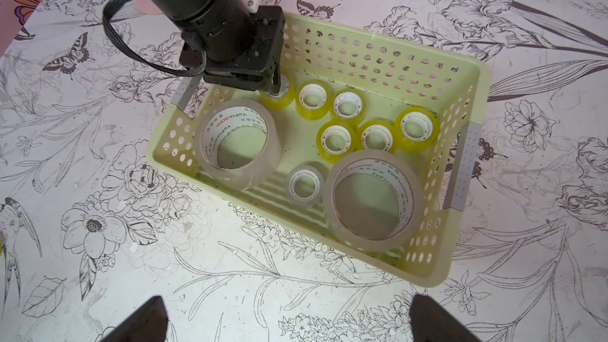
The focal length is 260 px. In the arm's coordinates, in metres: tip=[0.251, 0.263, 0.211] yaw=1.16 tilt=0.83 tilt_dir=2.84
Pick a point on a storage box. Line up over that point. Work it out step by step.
Storage box: at (474, 73)
Where the gripper would land: (312, 284)
Gap right in the picture: about 0.165 m
Gap up in the picture: about 0.181 m
Picture right, in the arm's axes = (cos(yaw), sin(yaw)) = (cos(1.16), sin(1.16)) = (0.399, 0.917)
Picture up, in the arm's axes = (-sin(yaw), cos(yaw)) = (-0.917, 0.399)
Move = gap right * picture right + gap up * picture up = 0.165 * (0.399, 0.917) + 0.181 * (-0.917, 0.399) = (-0.100, 0.224) m
New position = tip + move = (0.251, 0.263) + (-0.100, 0.224) = (0.151, 0.487) m
Length of the move = sqrt((-0.100)^2 + 0.224^2) = 0.245 m
Lined up before the move (within 0.02 m)? 0.245 >= 0.02, so no
